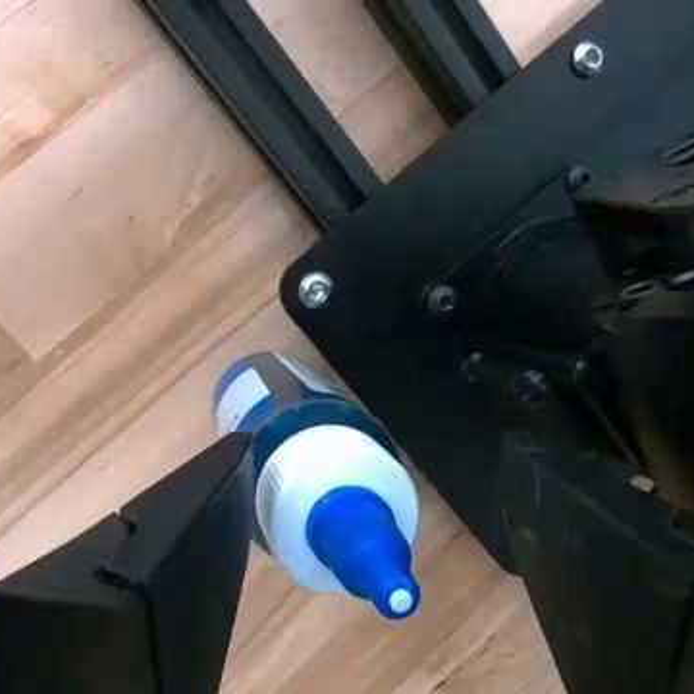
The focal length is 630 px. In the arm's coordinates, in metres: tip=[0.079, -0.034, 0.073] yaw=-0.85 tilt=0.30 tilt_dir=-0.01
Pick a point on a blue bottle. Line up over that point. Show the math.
Blue bottle: at (315, 480)
Where the gripper would land: (373, 450)
Offset right in the image: about -0.010 m
Offset up in the image: about -0.004 m
Image right, in the arm's axes = (cos(yaw), sin(yaw)) = (cos(-0.85), sin(-0.85)) = (0.660, -0.751)
Image up, in the arm's axes = (-sin(yaw), cos(yaw)) = (0.751, 0.660)
Move = offset right * image right + offset up * image up = -0.010 * (0.660, -0.751) + (-0.004) * (0.751, 0.660) = (-0.010, 0.005) m
Goal = tip + move = (0.079, -0.034) + (-0.010, 0.005) = (0.069, -0.029) m
Length of the move = sqrt((-0.010)^2 + 0.005^2) = 0.011 m
Lined up before the move (within 0.02 m)? 0.011 < 0.02, so yes
